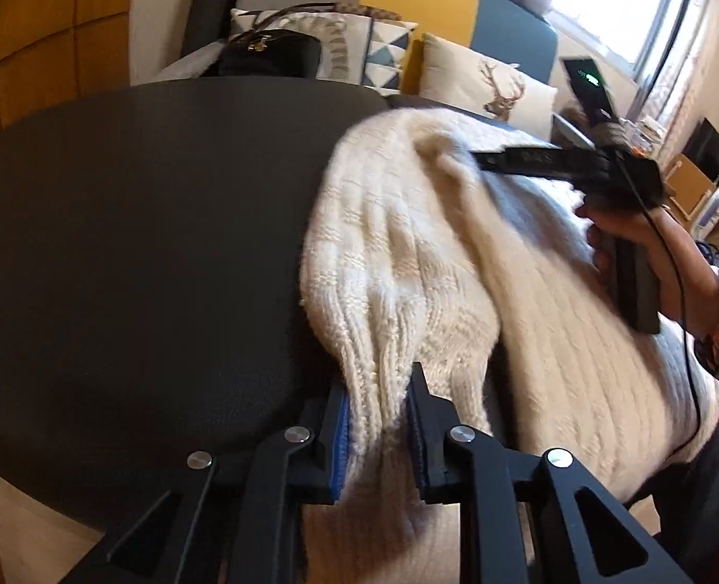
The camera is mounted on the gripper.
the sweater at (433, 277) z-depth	15.3 centimeters.
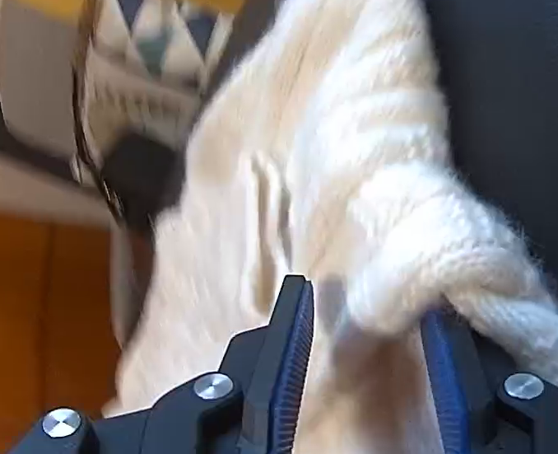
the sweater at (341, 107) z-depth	14.3 centimeters.
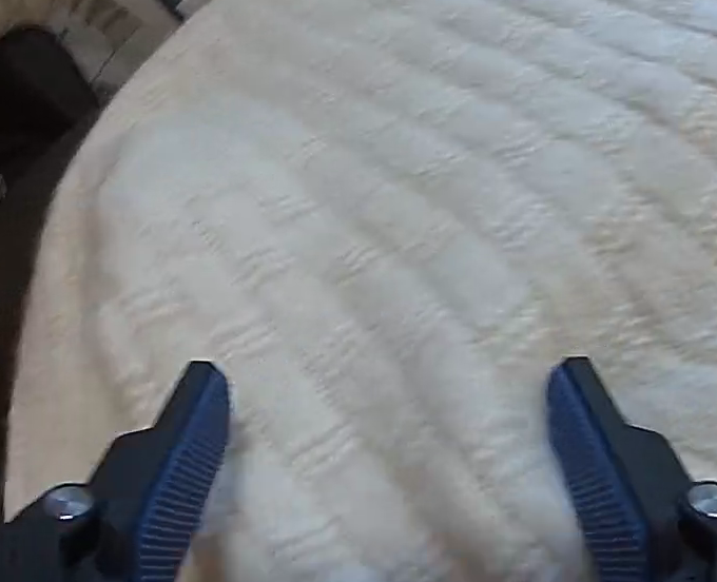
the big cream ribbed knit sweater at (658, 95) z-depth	14.9 centimeters.
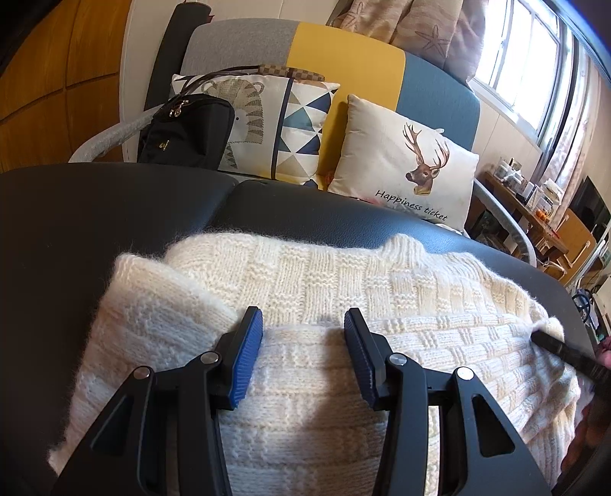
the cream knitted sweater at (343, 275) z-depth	15.8 centimeters.
